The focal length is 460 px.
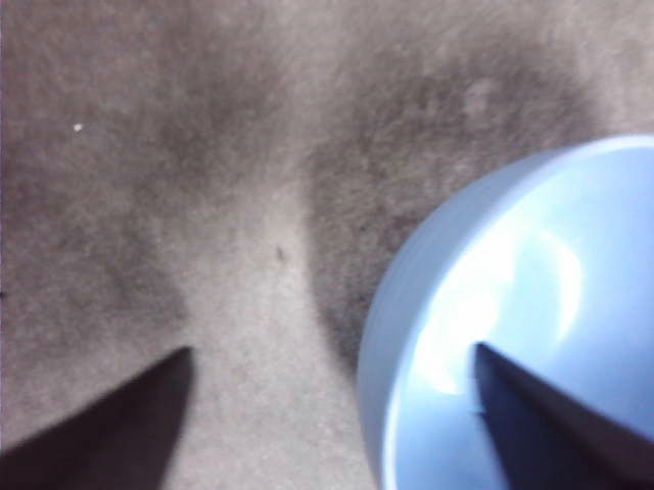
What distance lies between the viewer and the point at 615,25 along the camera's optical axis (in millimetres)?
173

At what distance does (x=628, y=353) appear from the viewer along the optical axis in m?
0.166

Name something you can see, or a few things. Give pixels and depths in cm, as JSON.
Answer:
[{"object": "bowl", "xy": [530, 306], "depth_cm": 16.6}]

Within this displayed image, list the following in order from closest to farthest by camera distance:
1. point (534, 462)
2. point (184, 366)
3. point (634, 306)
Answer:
point (534, 462) < point (184, 366) < point (634, 306)

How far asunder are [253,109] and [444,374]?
0.349 feet

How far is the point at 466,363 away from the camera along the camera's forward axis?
0.162 meters

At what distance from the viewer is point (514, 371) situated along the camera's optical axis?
0.102m

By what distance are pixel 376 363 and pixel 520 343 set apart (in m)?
0.081

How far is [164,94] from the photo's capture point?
123 millimetres

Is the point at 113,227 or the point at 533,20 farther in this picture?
the point at 533,20

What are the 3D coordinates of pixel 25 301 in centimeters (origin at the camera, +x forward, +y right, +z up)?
(12.1, -8.0, -1.5)

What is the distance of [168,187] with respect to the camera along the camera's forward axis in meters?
0.128

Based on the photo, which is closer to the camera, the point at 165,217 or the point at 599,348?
the point at 165,217

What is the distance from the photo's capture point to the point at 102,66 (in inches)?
4.62

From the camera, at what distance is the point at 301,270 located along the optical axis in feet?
0.481

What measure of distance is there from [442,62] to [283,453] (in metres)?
0.140

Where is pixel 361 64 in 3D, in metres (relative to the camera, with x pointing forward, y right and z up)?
(0.141, 0.008, 0.055)
